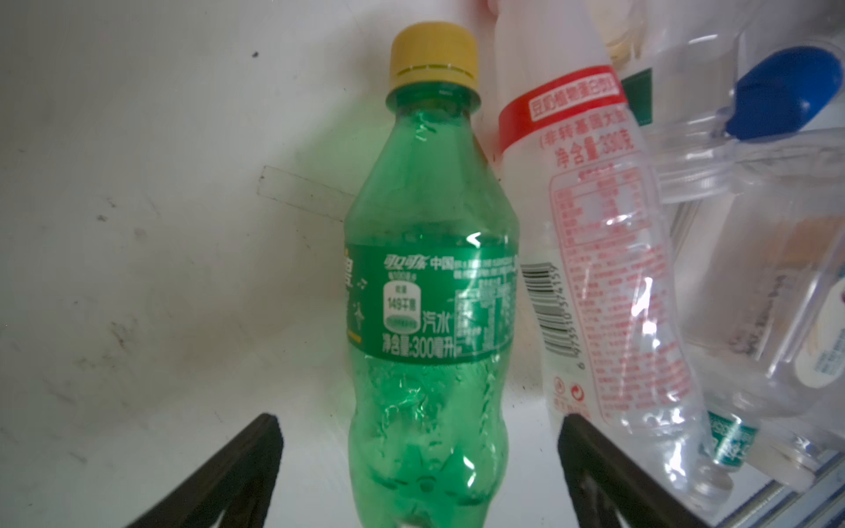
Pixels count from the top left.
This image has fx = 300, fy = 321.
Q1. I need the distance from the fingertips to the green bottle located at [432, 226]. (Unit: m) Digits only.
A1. 0.061

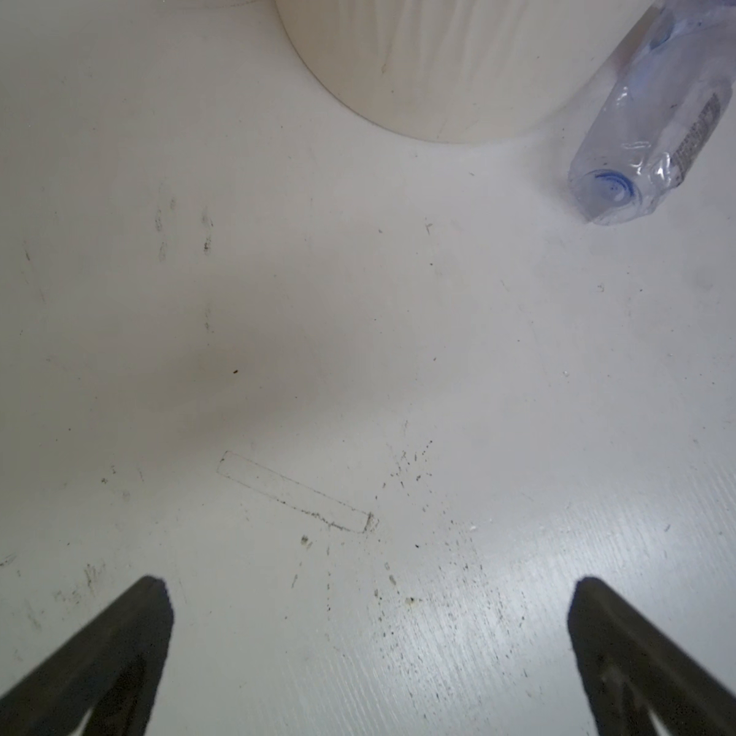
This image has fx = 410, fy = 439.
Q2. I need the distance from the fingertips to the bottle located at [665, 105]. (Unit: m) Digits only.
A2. 0.250

